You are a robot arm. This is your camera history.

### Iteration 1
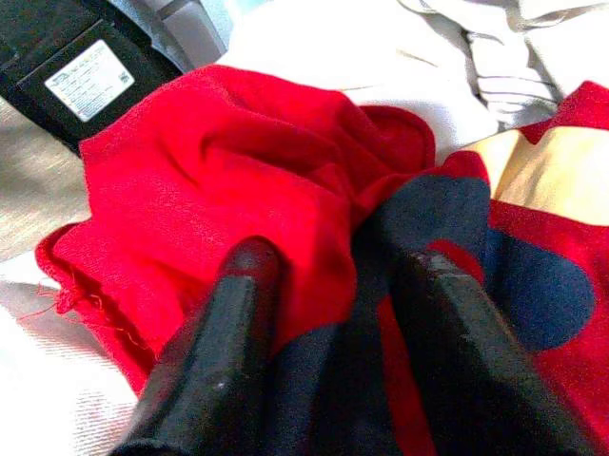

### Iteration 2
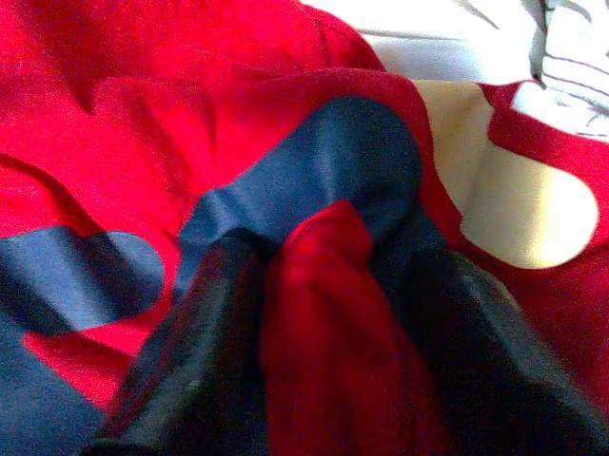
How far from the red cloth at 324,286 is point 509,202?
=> roughly 6 centimeters
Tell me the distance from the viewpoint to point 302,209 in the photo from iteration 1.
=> roughly 10 centimeters
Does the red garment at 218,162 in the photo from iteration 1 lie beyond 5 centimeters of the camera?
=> yes
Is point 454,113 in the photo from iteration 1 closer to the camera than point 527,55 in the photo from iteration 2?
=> no
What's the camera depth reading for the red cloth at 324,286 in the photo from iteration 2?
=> roughly 8 centimeters
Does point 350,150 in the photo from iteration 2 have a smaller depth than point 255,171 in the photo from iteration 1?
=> yes
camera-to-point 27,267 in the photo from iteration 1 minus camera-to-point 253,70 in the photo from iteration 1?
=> roughly -5 centimeters
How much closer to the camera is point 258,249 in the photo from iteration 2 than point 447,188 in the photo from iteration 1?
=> 3 centimeters
